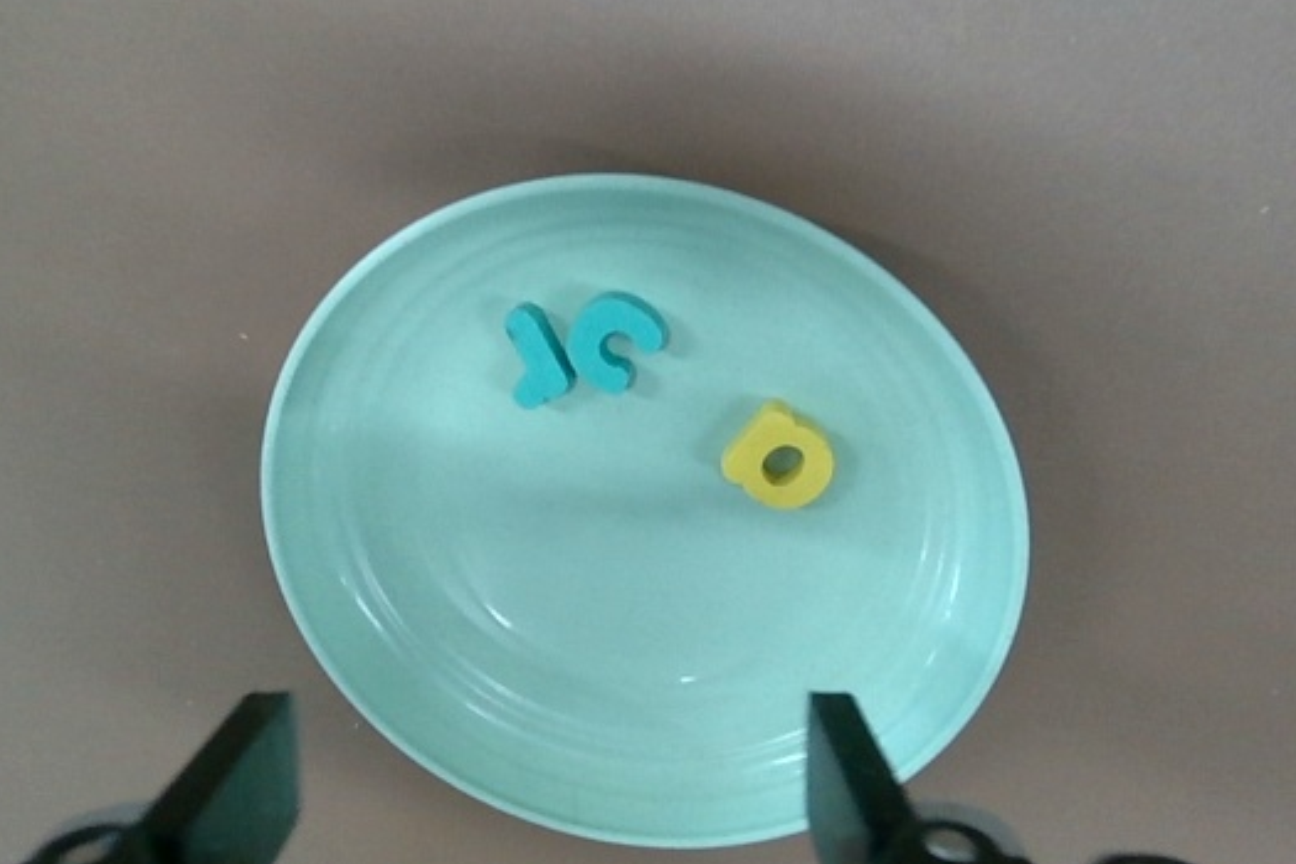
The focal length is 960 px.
- Report the depth value at the plate.
- 28.2 cm.
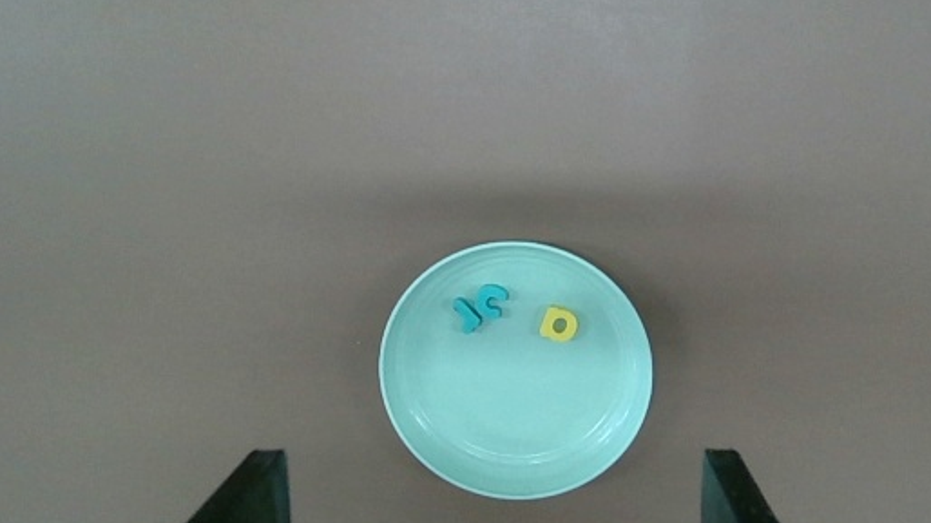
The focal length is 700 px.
- Report the depth value at the plate.
- 53.3 cm.
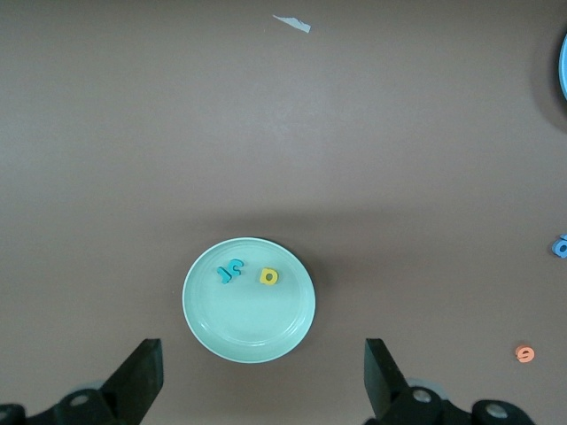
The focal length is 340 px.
- Report the depth value at the plate seen at (249, 320).
- 53.4 cm.
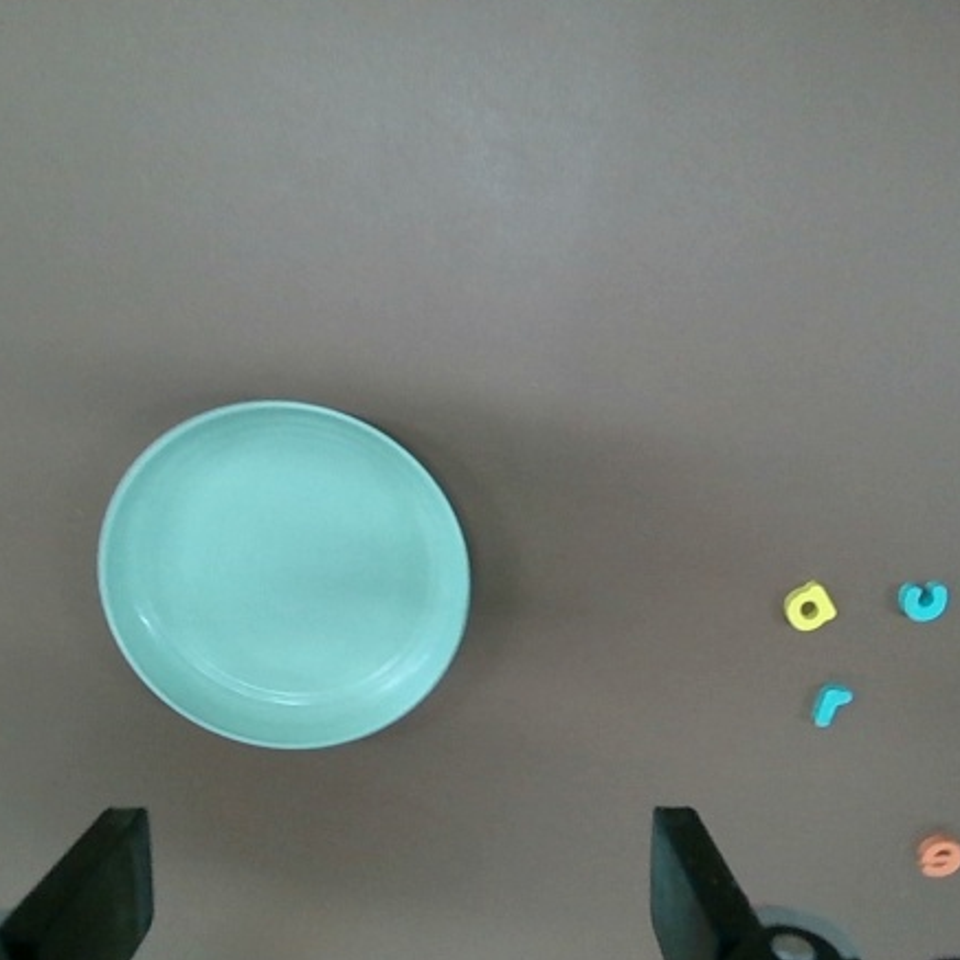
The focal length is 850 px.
- Report the depth value at the plate.
- 47.5 cm.
